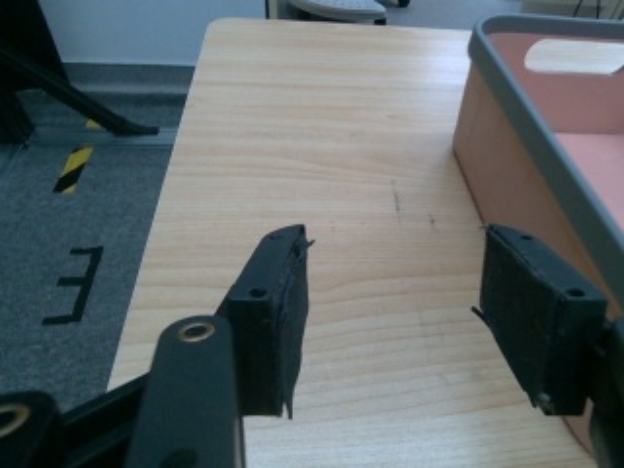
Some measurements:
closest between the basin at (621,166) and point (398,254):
Point (398,254).
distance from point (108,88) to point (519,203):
149.8 centimeters.
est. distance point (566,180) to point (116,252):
102.3 centimeters.
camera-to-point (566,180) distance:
16.3 centimeters.
